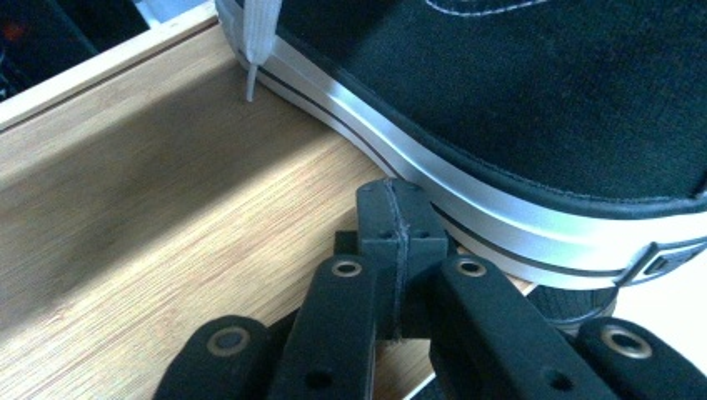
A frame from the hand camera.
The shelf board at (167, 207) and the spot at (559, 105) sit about 13 cm from each other.
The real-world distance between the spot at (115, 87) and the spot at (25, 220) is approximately 8 cm.
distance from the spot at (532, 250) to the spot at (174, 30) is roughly 21 cm
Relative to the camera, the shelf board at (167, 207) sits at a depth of 14 cm.
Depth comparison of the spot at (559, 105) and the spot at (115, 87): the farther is the spot at (115, 87).
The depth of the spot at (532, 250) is 8 cm.
